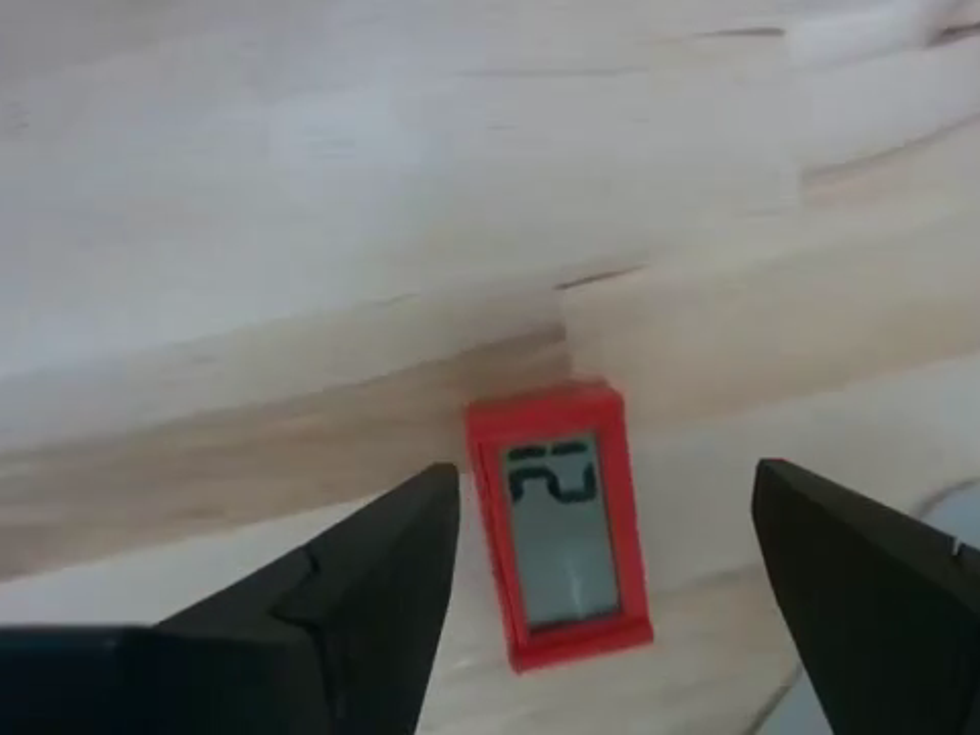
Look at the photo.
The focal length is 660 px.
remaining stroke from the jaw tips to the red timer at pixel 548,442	1.2 in
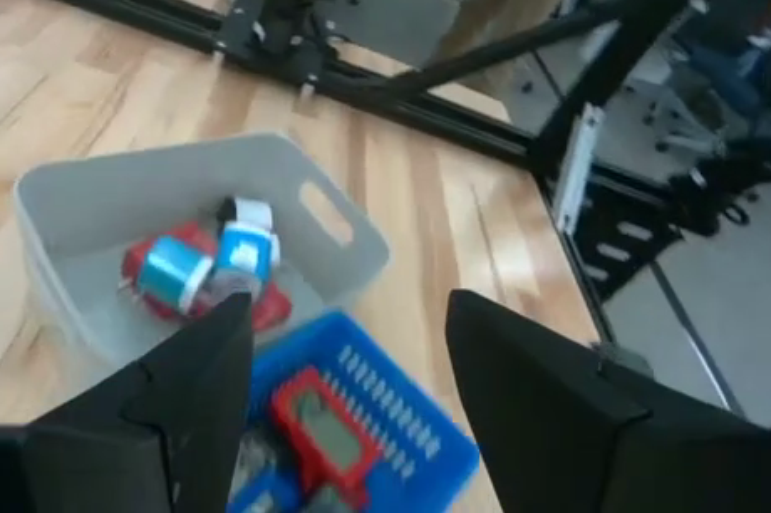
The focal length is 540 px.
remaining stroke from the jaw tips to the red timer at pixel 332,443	5.4 in
